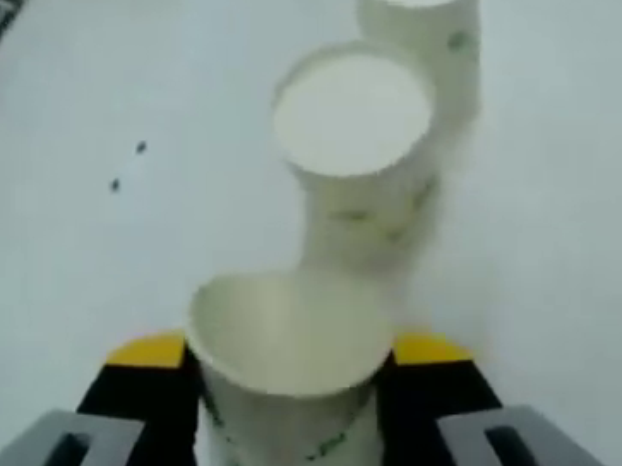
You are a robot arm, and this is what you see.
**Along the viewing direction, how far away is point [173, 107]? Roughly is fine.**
About 0.24 m.

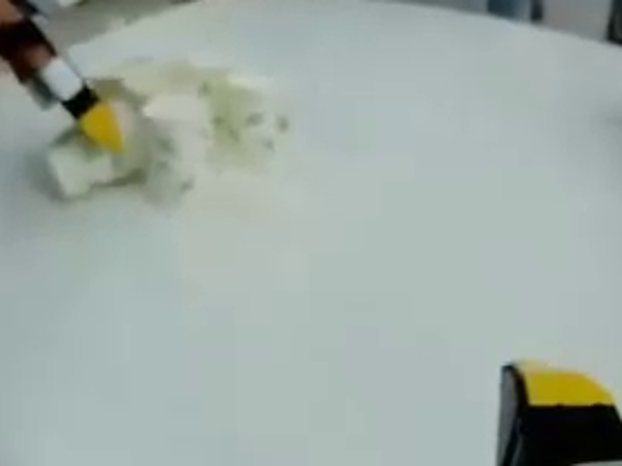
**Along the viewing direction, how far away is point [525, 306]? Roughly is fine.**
About 0.30 m.

